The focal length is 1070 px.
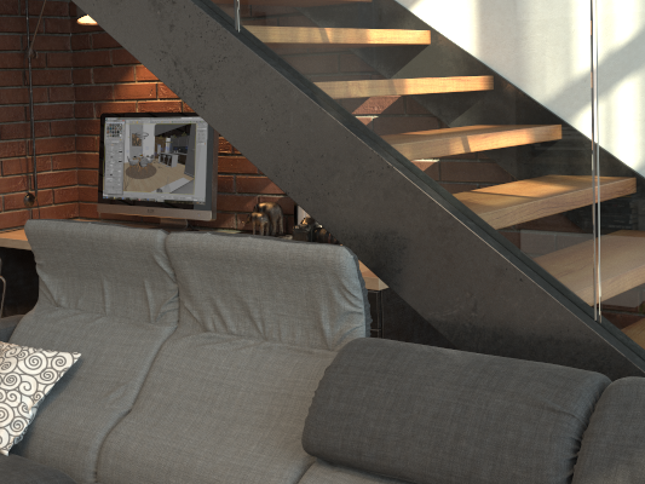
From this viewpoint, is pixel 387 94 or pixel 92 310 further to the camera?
pixel 92 310

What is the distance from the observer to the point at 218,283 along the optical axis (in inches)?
117

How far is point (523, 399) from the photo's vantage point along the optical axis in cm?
229

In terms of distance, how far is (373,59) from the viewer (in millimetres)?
2762

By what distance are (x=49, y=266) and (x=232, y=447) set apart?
42.1 inches

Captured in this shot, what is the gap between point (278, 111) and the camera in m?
2.91

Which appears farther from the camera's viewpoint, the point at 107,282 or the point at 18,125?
the point at 18,125

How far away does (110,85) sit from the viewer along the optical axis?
16.5 feet

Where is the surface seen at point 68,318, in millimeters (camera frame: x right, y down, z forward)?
(-792, 240, 3321)

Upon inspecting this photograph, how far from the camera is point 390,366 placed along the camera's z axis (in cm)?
251

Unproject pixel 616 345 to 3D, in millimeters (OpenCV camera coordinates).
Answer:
(649, 226, 2455)

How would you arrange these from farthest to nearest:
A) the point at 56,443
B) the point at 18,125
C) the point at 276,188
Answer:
the point at 18,125 > the point at 276,188 > the point at 56,443

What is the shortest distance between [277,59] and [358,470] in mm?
1137

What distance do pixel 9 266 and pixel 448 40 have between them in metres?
2.98

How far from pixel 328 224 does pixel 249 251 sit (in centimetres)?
22

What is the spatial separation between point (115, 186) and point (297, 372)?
2.33 metres

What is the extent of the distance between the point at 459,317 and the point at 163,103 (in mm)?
2551

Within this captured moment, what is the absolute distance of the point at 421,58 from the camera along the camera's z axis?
105 inches

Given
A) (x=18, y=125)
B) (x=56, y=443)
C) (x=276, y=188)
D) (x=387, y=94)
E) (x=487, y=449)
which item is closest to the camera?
(x=487, y=449)

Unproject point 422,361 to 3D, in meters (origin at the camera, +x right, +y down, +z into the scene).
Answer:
(0.23, 0.27, 2.50)

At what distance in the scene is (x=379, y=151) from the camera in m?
2.76

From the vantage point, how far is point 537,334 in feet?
8.37

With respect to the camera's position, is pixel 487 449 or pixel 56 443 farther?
pixel 56 443
